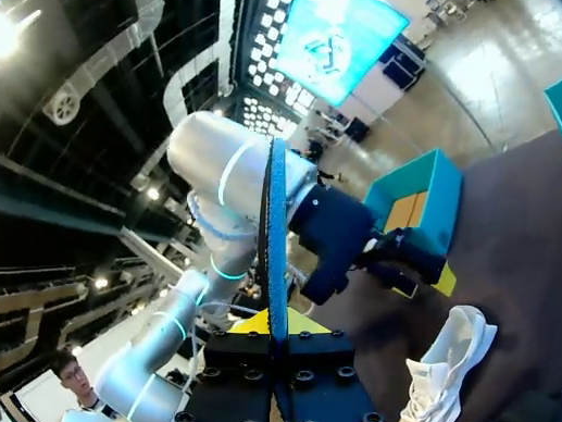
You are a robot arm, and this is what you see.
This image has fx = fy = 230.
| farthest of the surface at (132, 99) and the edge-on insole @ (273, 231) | surface at (132, 99) |
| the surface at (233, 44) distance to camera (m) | 5.49 |
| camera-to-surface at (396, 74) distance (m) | 4.23 |
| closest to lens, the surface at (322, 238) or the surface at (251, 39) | surface at (322, 238) |
